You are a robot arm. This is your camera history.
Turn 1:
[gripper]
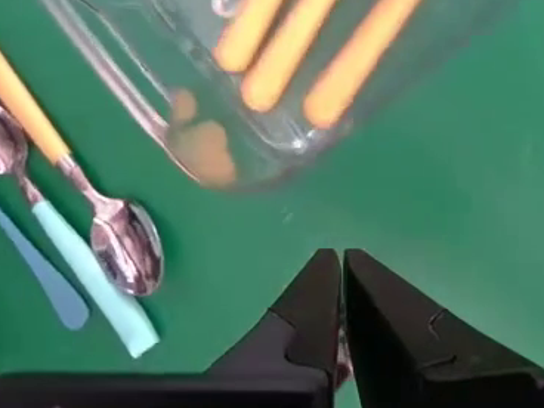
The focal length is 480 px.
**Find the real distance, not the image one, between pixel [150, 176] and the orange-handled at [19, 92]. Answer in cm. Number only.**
9.1

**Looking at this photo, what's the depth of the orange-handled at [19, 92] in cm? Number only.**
29.1

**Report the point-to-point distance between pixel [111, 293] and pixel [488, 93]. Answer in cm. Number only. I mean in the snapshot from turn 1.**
24.0

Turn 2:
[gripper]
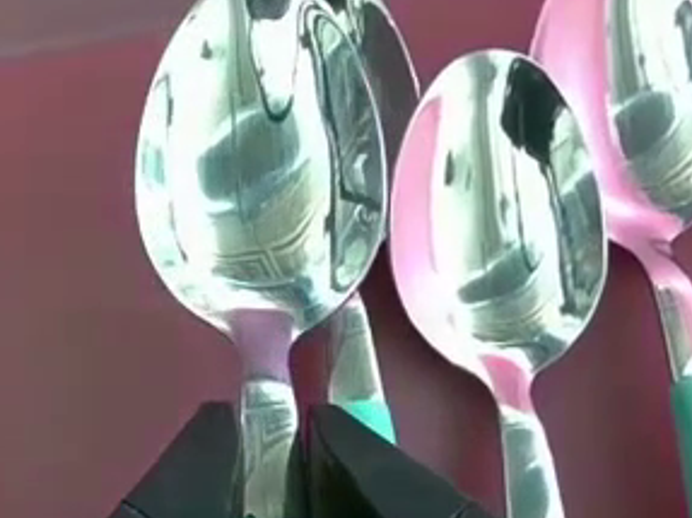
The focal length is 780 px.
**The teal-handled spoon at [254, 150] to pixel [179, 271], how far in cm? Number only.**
2.0

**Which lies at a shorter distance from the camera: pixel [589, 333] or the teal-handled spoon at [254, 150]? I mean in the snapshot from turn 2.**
teal-handled spoon at [254, 150]

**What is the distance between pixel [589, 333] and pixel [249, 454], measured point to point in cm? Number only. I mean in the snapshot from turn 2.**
7.9

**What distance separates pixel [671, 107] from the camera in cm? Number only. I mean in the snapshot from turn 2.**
15.2

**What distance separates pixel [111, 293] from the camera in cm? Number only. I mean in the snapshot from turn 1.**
29.0

